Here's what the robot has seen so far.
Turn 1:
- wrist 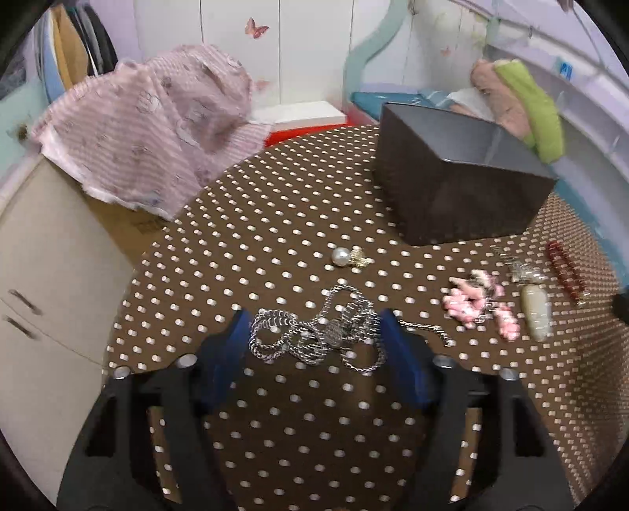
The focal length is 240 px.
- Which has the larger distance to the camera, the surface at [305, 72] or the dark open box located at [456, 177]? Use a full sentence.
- Of the surface at [305, 72] and the dark open box located at [456, 177], the one sitting further away is the surface at [305, 72].
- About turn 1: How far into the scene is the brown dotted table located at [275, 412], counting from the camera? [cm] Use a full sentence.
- The z-distance from the camera to the brown dotted table located at [275, 412] is 9.4 cm.
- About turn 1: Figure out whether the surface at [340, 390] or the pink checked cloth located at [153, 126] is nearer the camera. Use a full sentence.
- In the depth comparison of the pink checked cloth located at [153, 126] and the surface at [340, 390], the closer one is the surface at [340, 390].
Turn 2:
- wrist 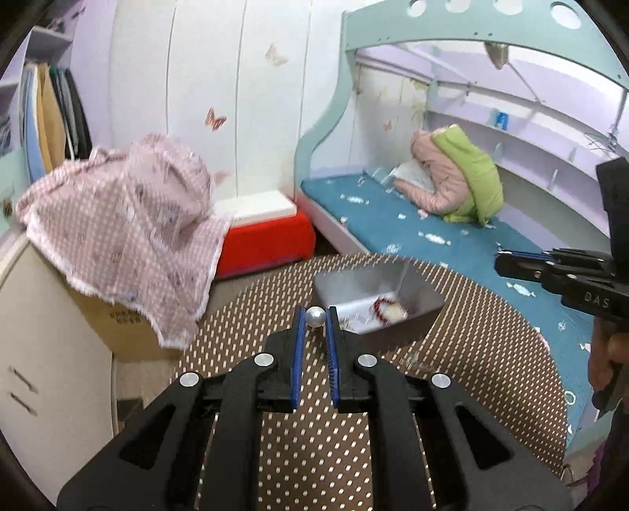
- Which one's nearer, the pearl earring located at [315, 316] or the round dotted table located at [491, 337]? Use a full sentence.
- From the camera's viewpoint, the closer of the pearl earring located at [315, 316] and the round dotted table located at [491, 337] is the pearl earring.
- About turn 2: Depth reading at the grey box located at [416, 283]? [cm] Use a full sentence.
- The distance from the camera to the grey box located at [416, 283] comes out to 30.7 cm.
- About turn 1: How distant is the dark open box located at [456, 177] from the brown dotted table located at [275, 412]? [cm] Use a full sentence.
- The real-world distance between the brown dotted table located at [275, 412] and the dark open box located at [456, 177] is approximately 14.9 cm.
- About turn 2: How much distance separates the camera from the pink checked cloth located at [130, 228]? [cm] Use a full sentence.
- The distance between the lens and the pink checked cloth located at [130, 228] is 53.1 cm.
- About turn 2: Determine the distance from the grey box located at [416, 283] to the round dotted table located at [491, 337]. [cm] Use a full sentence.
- The Euclidean distance from the grey box located at [416, 283] to the round dotted table located at [491, 337] measures 16.2 cm.
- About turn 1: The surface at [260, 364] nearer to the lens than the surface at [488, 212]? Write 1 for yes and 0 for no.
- 1
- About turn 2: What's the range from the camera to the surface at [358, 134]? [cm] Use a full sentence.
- The distance from the camera to the surface at [358, 134] is 153.8 cm.
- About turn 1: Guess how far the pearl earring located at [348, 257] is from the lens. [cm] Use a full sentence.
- The distance from the camera to the pearl earring located at [348, 257] comes out to 14.0 cm.
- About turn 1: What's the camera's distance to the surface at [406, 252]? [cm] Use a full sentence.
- The surface at [406, 252] is at a depth of 15.2 cm.
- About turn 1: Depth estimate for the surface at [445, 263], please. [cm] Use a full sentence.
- From where the picture was taken, the surface at [445, 263] is about 14.6 cm away.
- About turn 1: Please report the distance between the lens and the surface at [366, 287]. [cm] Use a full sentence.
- The scene depth at the surface at [366, 287] is 13.6 cm.
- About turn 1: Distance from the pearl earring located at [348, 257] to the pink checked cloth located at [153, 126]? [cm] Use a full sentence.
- The pink checked cloth located at [153, 126] and the pearl earring located at [348, 257] are 62.2 cm apart.
